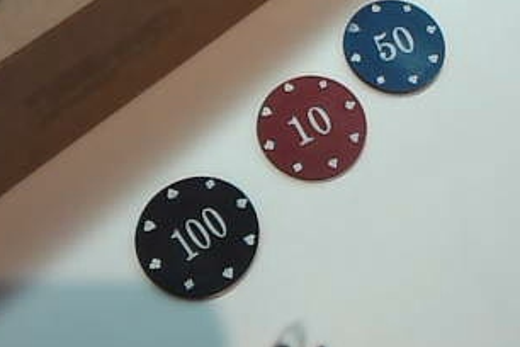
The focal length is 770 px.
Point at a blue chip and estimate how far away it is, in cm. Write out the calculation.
Pixel: (395, 43)
Endpoints: (344, 46), (444, 46)
Apparent size = 444 - 344 = 100 px
Real size ≈ 3.8 cm
Distance from the camera = focal length × real size / apparent size = 770 × 3.8 / 100 = 29.3 cm
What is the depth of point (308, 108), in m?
0.272
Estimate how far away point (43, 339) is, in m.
0.230
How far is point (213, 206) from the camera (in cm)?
25.2
